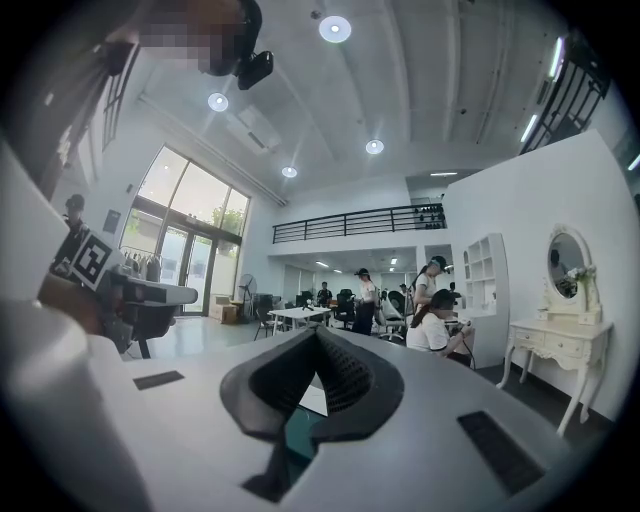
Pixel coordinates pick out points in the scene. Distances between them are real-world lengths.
The spot at (377, 201) and the spot at (381, 120) are 8.5 feet apart.
The nearer to the camera, of the spot at (377, 201) and the spot at (428, 233), is the spot at (428, 233).
The vector from the spot at (251, 142) to the spot at (350, 303) has a length of 18.0 feet.
Of the spot at (381, 120) and the spot at (290, 147), the camera is closer to the spot at (381, 120).
The camera is separated from the spot at (350, 303) by 12.6 feet.
The camera is separated from the spot at (251, 142) by 12.2 feet.
The distance from the camera to the spot at (256, 215) comes out to 18.0 feet.
